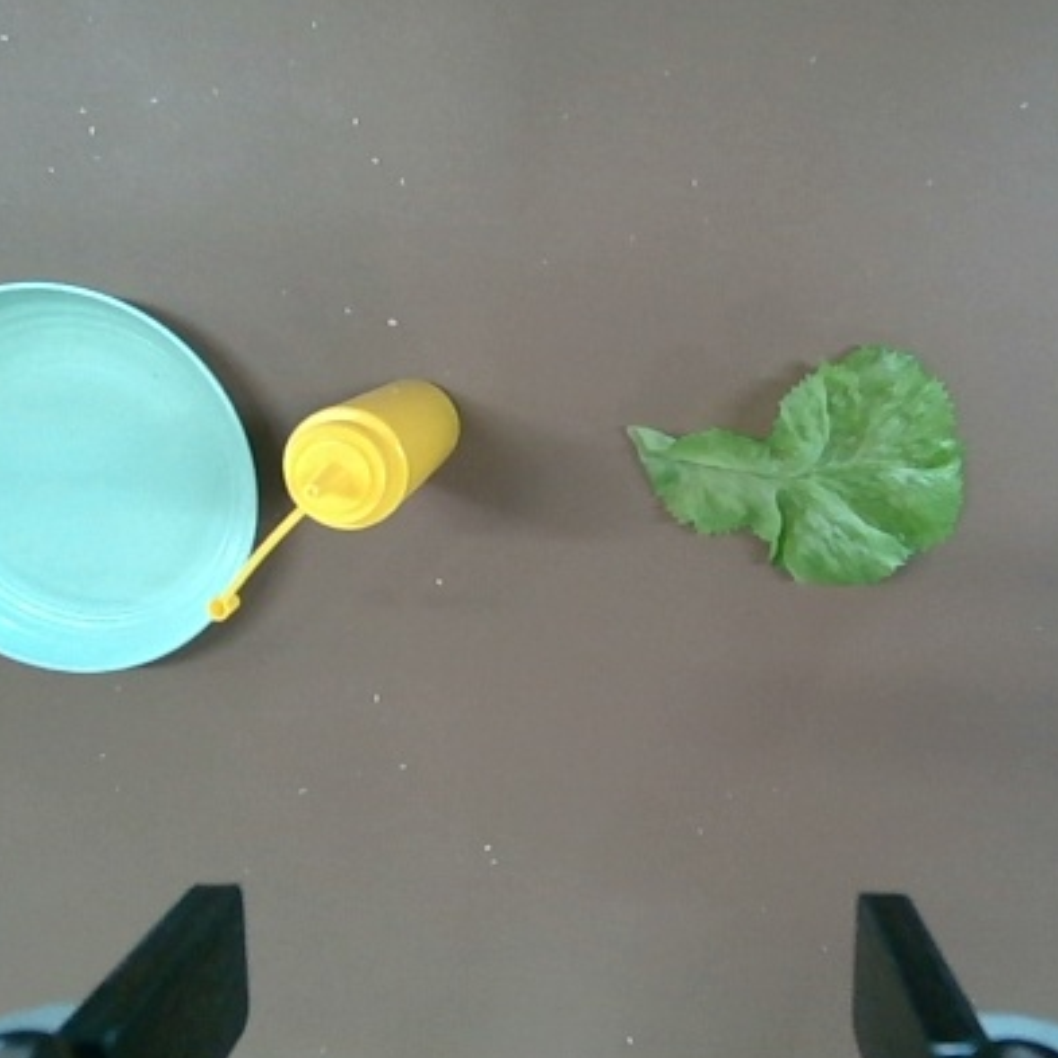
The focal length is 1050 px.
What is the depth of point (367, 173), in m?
0.503
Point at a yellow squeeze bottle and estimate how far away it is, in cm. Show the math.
Location: (362, 453)
Edges: (288, 439), (345, 530)
Size in pixels = sqrt((345 - 288)**2 + (530 - 439)**2) = 107 px
True size ~ 4.0 cm
Depth = focal length * true size / size in pixels = 1050 * 4.0 / 107 = 39.3 cm
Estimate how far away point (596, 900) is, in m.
0.596
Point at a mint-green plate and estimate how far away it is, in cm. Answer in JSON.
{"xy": [57, 459], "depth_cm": 53.4}
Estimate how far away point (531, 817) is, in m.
0.584
